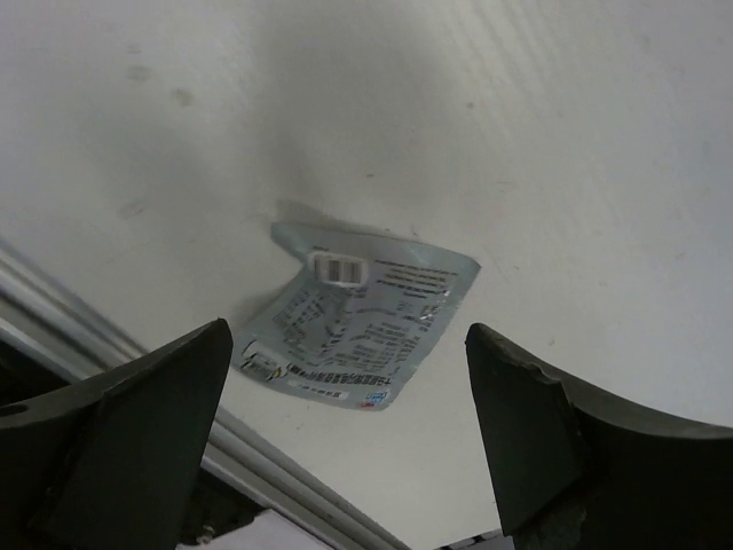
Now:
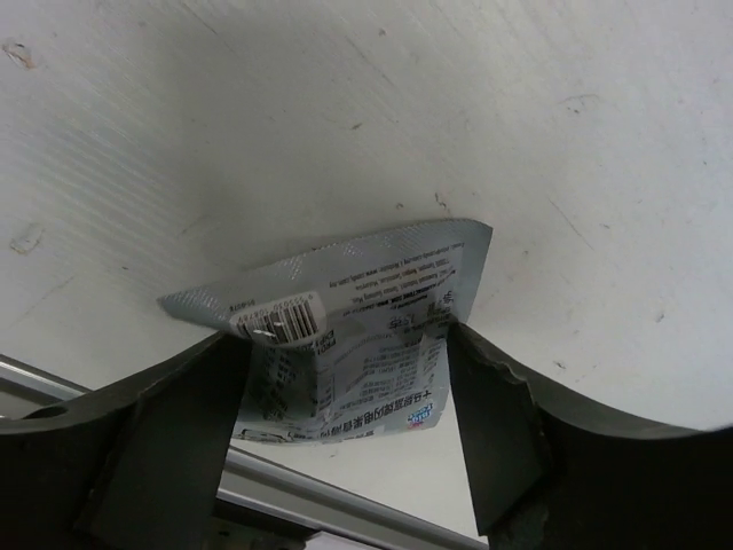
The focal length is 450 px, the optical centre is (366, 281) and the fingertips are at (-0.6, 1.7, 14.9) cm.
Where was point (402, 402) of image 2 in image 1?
[370, 379]
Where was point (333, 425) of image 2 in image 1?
[322, 370]
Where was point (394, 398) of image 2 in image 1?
[368, 371]
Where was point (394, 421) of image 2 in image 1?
[357, 393]
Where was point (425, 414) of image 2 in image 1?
[378, 399]
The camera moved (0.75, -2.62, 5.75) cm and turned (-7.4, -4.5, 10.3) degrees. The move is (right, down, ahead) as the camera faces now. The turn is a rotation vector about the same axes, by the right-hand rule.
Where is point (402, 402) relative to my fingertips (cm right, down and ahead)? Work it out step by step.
Match in image 1: (370, 379)
Lens distortion: small
With the camera's turn undone = (370, 379) rotated by (7.4, 4.5, -10.3) degrees = (417, 315)
Parallax in y = 315 − 402 = -87 px
Pixels from centre = 315 − 281 = 34 px
Depth = (focal length × move down − pixels from centre × move ahead) / parallax = (450 × (-2.62) − 34 × 5.75) / (-87) = (-1179 − 195.5) / (-87) = -1374.5 / (-87) = 15.8 cm
Right of the camera = (x − centre x) × depth / focal length = (402 − 366) × 15.8 / 450 = 1.3 cm
Down from the camera = (y − centre y) × depth / focal length = (402 − 281) × 15.8 / 450 = 4.2 cm
From the fingertips = (right, down, depth) − fingertips = (1.3, 4.2, 15.8) − (-0.6, 1.7, 14.9) = (1.9, 2.5, 0.9) cm
Is that point where the fingertips would close? no
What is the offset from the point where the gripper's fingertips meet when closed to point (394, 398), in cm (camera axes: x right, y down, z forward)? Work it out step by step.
Match in image 1: (368, 371)
Lens distortion: small
With the camera's turn undone = (368, 371) rotated by (7.4, 4.5, -10.3) degrees = (414, 307)
Parallax in y = 307 − 398 = -91 px
Pixels from centre = 307 − 281 = 26 px
Depth = (focal length × move down − pixels from centre × move ahead) / parallax = (450 × (-2.62) − 26 × 5.75) / (-91) = (-1179 − 149.5) / (-91) = -1328.5 / (-91) = 14.6 cm
Right of the camera = (x − centre x) × depth / focal length = (394 − 366) × 14.6 / 450 = 0.9 cm
Down from the camera = (y − centre y) × depth / focal length = (398 − 281) × 14.6 / 450 = 3.8 cm
From the fingertips = (right, down, depth) − fingertips = (0.9, 3.8, 14.6) − (-0.6, 1.7, 14.9) = (1.5, 2.1, -0.3) cm
Is that point where the fingertips would close? maybe
